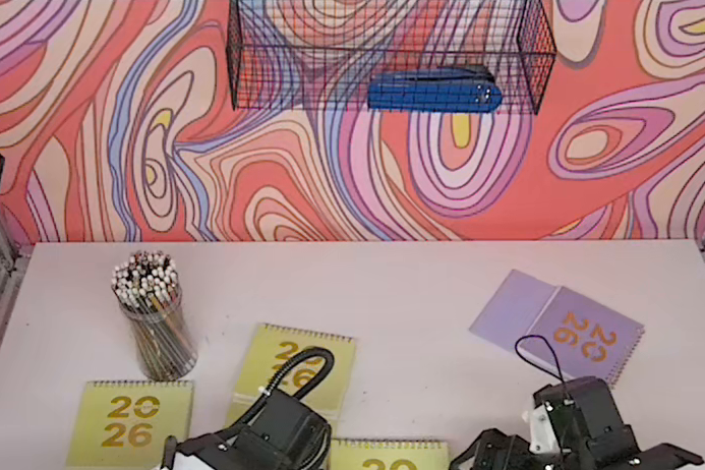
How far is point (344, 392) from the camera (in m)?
1.044
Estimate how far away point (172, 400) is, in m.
1.033
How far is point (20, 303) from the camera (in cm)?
117.3
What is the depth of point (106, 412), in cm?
101.1
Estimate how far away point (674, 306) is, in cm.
114.4
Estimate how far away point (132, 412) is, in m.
1.013
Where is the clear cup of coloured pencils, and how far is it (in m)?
(148, 285), 0.927 m
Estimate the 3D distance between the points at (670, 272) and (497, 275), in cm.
28.1
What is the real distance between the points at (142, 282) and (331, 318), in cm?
31.4
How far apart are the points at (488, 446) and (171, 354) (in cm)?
45.4
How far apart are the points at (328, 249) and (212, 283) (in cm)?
20.3
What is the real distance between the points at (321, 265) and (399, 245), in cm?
13.4
